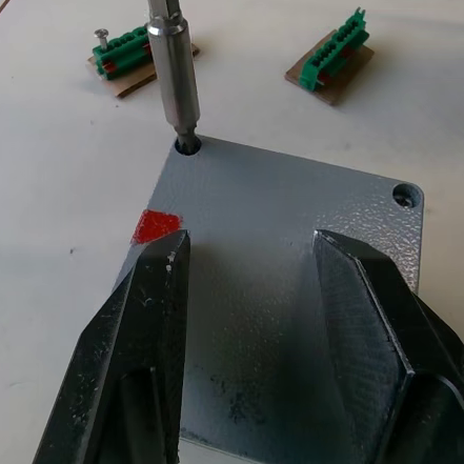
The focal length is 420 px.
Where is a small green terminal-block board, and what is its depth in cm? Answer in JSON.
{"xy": [322, 66], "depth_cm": 18.9}
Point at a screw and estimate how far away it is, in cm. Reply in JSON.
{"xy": [100, 33], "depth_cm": 18.5}
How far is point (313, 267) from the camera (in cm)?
9.8
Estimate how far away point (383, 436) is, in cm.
6.3
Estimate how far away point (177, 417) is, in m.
0.074
